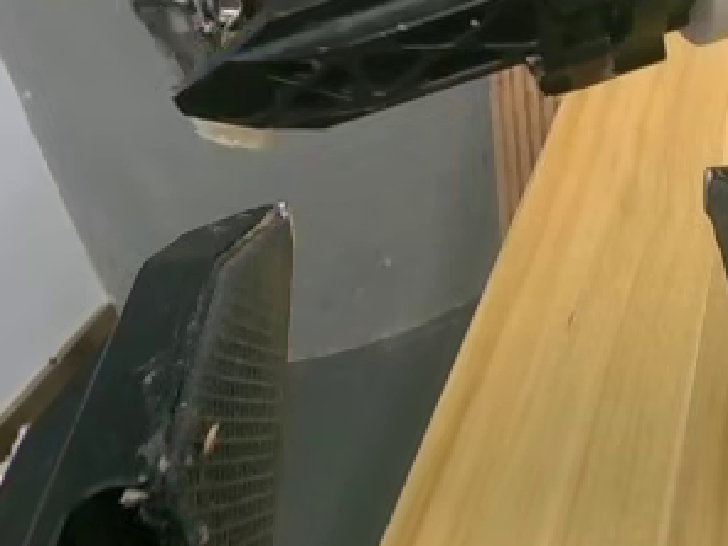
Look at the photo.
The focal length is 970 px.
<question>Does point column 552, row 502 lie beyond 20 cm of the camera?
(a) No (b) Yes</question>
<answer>b</answer>
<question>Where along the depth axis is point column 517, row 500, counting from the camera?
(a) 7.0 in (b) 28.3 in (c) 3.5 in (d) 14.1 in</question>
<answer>d</answer>
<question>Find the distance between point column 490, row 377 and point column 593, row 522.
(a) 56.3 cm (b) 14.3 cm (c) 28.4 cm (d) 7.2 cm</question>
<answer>d</answer>
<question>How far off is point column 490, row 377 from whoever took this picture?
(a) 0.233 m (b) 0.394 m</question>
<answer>b</answer>
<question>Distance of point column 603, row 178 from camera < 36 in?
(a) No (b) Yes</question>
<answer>b</answer>
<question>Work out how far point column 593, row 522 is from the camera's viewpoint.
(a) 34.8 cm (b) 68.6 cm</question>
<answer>a</answer>
